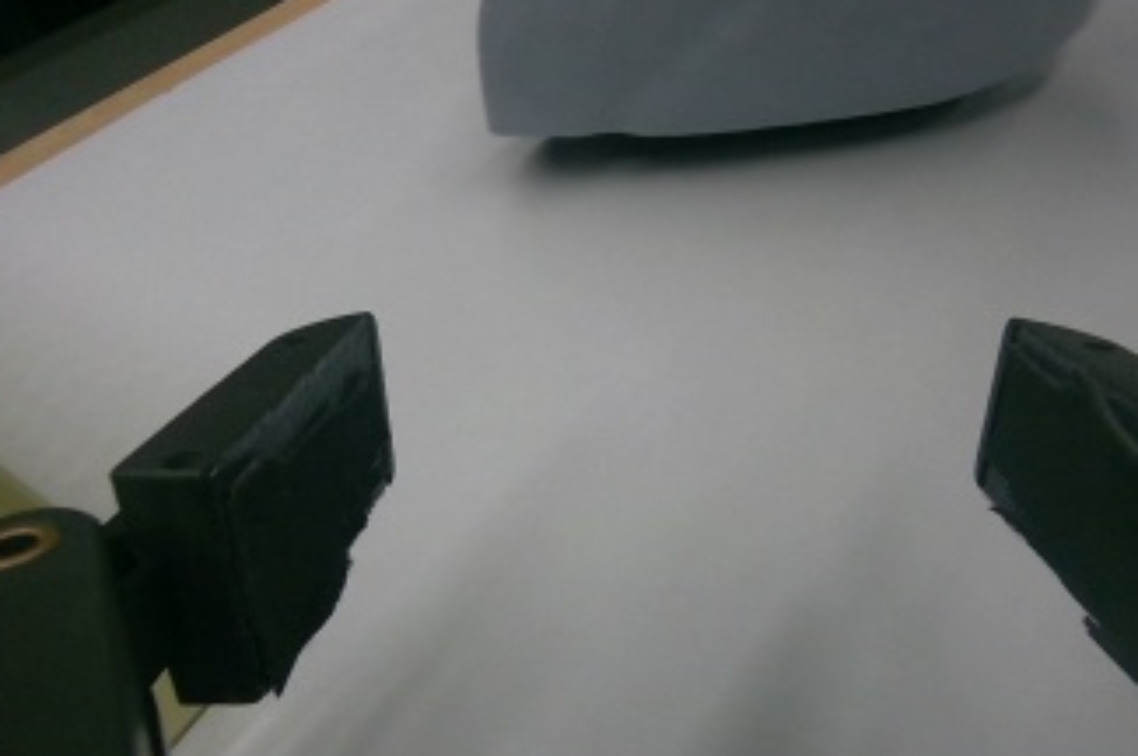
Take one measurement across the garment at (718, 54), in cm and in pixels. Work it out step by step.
Physical size ≈ 18.6 cm
Edges: (481, 54), (1052, 54)
Size in pixels = 1052 - 481 = 571 px
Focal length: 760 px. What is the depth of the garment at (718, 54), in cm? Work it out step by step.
Depth = focal length · physical size / size in pixels = 760 · 18.6 / 571 = 24.8 cm
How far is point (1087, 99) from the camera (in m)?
0.247
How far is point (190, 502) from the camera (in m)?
0.068
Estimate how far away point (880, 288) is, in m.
0.206
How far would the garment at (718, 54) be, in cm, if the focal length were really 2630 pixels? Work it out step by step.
Depth = focal length · physical size / size in pixels = 2630 · 18.6 / 571 = 85.7 cm
